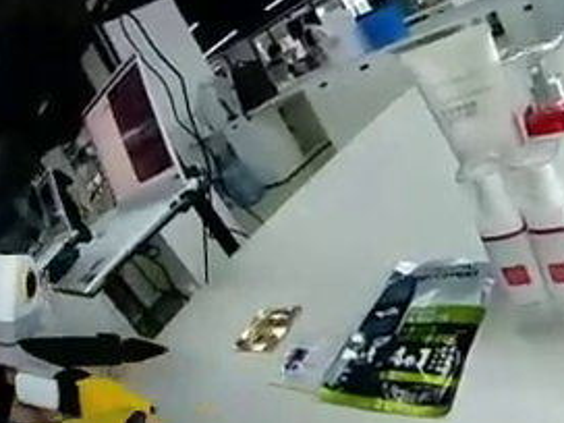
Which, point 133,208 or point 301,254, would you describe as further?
point 133,208

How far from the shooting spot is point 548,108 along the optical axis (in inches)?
8.00

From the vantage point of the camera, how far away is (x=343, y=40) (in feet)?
9.633

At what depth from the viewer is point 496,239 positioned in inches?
8.65

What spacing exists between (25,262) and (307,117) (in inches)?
143.71

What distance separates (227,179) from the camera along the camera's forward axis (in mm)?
3969

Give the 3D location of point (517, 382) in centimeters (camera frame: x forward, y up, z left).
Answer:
(21.7, -10.4, -13.4)

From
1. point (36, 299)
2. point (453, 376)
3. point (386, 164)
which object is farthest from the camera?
point (386, 164)

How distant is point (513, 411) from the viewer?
0.663 feet

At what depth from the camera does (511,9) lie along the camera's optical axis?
1925mm

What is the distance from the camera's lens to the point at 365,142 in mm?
882

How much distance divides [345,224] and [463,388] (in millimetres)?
347

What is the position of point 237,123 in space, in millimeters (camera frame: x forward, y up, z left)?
(3842, 776, 415)

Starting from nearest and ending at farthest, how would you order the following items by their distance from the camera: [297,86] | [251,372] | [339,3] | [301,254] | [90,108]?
[251,372]
[301,254]
[90,108]
[297,86]
[339,3]

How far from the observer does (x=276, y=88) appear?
3.802 m

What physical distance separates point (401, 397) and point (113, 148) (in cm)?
76.4

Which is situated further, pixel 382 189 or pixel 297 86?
pixel 297 86

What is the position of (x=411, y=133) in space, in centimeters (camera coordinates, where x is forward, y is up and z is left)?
(75.0, 14.1, -22.9)

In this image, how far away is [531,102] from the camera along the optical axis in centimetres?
21.1

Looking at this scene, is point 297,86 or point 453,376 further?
point 297,86

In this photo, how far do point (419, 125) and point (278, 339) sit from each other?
0.517 m

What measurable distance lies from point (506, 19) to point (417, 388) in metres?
2.325

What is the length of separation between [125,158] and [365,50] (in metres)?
2.452
